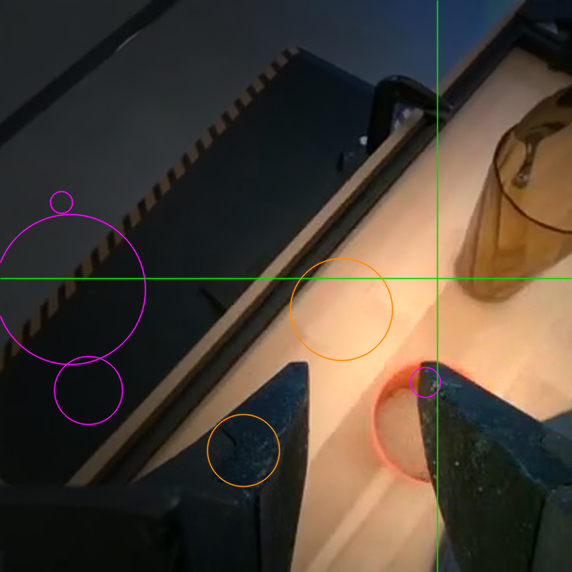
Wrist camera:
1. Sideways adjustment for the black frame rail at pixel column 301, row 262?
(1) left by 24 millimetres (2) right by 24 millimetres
(1)
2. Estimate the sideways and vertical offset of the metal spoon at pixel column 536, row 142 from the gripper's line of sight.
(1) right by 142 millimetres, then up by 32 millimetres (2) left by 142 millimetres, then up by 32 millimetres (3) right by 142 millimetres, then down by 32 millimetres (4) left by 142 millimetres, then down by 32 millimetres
(1)
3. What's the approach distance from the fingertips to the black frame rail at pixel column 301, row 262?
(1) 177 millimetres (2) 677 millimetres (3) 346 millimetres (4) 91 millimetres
(3)
